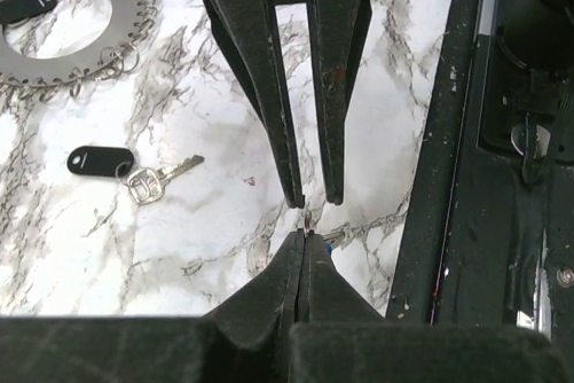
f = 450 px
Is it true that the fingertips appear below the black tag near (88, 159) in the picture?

yes

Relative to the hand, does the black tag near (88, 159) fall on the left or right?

left

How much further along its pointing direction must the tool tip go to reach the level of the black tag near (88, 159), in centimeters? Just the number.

13.1

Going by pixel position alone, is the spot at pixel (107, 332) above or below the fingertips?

below

